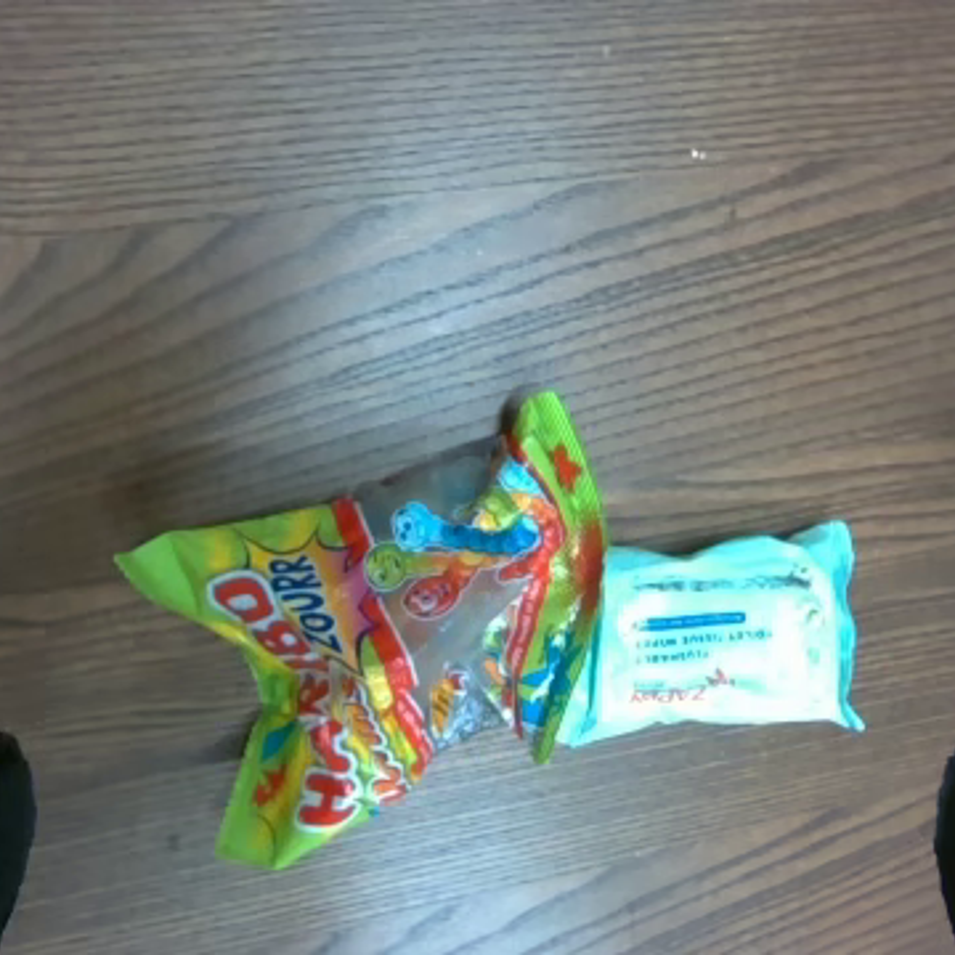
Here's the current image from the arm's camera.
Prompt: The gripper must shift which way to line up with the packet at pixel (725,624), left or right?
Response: right

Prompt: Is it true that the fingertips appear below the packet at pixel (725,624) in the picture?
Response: yes

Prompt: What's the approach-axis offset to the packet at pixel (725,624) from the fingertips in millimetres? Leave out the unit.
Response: 205

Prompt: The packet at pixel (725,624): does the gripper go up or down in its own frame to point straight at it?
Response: down

